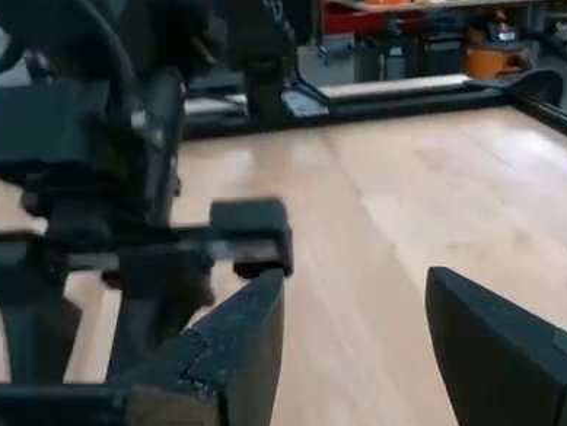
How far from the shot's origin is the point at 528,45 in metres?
2.901

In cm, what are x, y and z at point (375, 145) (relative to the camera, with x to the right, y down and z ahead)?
(11.3, -8.3, 57.5)

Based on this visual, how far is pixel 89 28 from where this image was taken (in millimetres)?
201

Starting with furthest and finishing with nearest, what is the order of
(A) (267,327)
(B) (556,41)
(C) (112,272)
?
(B) (556,41), (C) (112,272), (A) (267,327)

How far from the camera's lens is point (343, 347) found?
0.304 m

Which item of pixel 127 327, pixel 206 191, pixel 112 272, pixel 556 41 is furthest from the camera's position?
pixel 556 41

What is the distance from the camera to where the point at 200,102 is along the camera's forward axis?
712 millimetres

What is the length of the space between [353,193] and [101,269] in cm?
29.7

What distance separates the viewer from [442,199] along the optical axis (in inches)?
17.85

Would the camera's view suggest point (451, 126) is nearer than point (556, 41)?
Yes

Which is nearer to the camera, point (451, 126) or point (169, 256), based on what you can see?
point (169, 256)

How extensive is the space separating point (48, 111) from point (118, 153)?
0.032 meters

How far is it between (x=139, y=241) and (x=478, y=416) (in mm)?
170

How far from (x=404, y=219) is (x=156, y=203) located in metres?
0.263

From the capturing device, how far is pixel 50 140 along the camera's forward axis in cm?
17.8

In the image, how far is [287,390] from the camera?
0.280m

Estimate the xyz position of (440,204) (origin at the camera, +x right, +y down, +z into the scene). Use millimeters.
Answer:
(151, -8, 446)

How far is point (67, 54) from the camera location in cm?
21.3

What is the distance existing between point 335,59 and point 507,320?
3775 mm

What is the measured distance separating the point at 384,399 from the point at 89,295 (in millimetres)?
234

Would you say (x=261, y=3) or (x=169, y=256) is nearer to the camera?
(x=169, y=256)

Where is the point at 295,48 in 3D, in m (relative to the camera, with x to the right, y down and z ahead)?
(0.016, -0.214, 0.612)

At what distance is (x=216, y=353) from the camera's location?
6.6 centimetres
